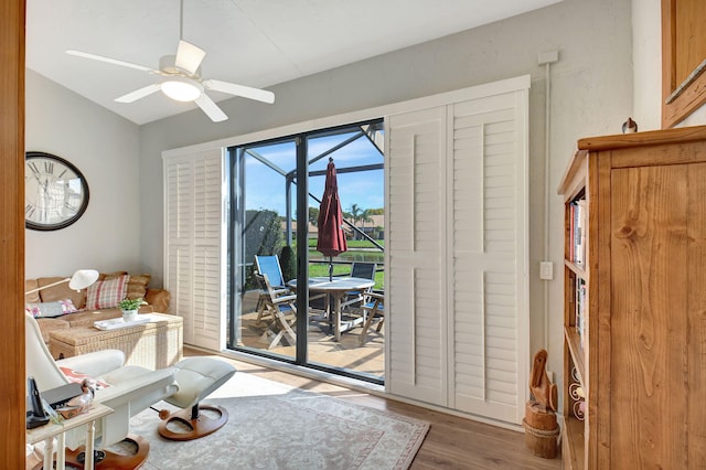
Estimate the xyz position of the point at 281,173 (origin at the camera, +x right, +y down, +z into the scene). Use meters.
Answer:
(-0.72, -0.62, 3.59)

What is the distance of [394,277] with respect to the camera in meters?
2.79

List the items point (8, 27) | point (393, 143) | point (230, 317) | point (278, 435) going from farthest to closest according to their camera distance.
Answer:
point (230, 317), point (393, 143), point (278, 435), point (8, 27)

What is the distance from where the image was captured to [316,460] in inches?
79.1

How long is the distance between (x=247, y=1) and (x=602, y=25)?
90.6 inches

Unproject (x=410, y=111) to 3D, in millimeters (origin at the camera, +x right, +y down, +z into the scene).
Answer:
(440, -934, 2701)

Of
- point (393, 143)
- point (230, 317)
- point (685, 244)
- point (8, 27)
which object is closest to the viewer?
point (8, 27)

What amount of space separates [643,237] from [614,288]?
0.46ft

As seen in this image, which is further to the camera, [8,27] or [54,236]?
[54,236]

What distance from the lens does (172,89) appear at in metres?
2.11

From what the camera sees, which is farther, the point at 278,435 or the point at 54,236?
the point at 54,236

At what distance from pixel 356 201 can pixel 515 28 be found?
1.72 metres

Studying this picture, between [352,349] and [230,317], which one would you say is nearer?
[352,349]

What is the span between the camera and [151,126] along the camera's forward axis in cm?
462

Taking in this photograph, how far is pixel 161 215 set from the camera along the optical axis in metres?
4.52

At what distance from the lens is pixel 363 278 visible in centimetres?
329

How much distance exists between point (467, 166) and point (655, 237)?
1.70 m

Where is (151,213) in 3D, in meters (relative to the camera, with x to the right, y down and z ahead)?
(-2.63, -0.28, 4.64)

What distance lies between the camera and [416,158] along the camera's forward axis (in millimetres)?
2689

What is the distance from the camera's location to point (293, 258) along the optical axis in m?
3.49

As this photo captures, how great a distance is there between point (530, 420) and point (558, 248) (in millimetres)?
1068

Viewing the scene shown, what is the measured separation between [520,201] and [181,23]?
265 cm

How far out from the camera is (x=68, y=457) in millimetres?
1990
